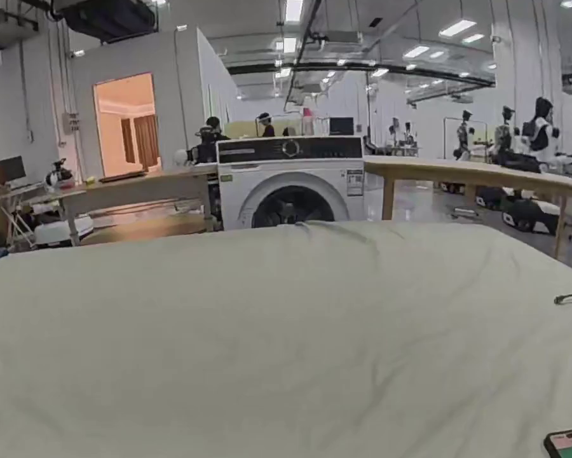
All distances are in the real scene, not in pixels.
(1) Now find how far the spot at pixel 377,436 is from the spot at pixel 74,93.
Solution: 7.14 m
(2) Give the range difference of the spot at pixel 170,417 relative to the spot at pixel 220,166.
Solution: -1.14 m
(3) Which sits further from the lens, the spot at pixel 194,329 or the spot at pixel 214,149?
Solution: the spot at pixel 214,149
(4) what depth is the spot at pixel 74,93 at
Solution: 5.65 m
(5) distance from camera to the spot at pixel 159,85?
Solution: 5.88 m
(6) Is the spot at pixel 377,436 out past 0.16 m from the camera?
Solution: yes
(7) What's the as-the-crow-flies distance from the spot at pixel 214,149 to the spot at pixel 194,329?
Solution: 2.51 m
